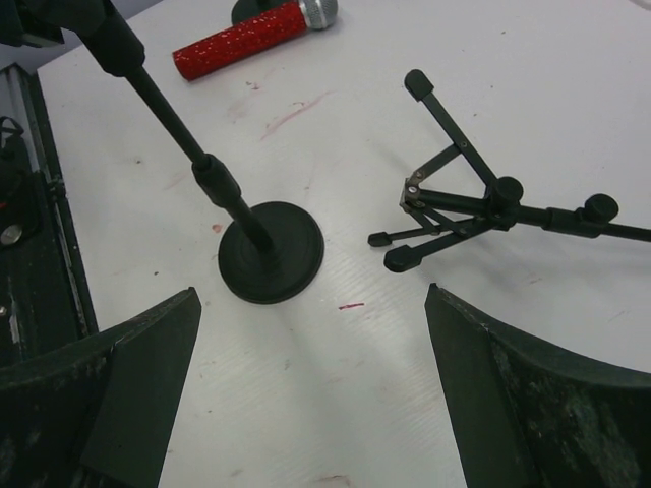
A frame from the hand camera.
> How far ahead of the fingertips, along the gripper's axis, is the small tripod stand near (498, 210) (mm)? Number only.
125
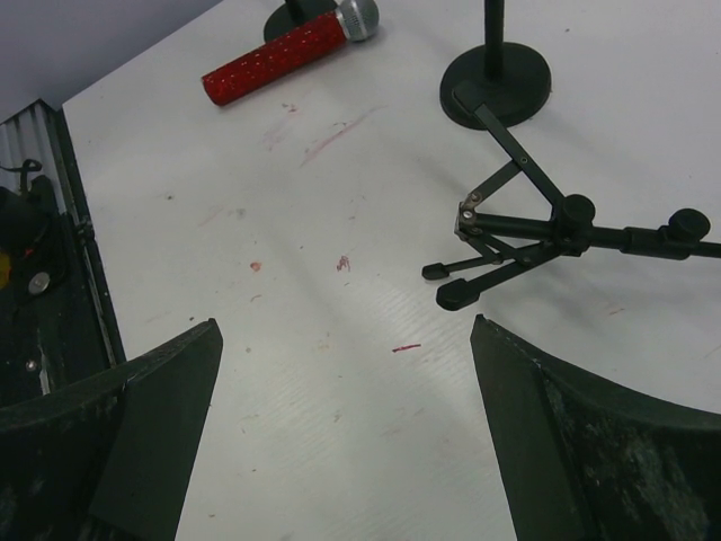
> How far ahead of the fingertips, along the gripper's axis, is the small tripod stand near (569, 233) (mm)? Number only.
118
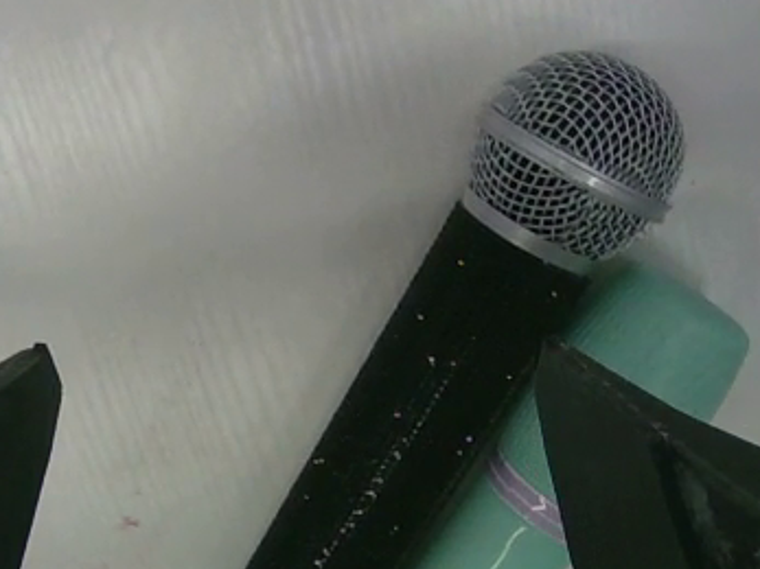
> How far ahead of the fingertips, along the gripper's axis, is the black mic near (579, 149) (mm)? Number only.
57
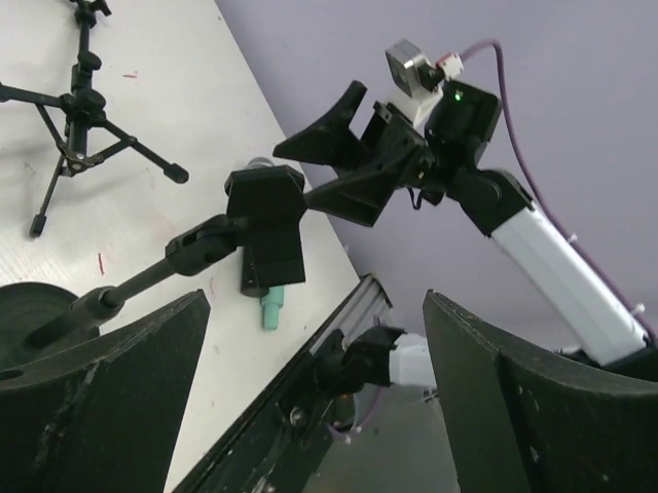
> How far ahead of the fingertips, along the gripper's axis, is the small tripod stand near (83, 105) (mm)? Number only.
263
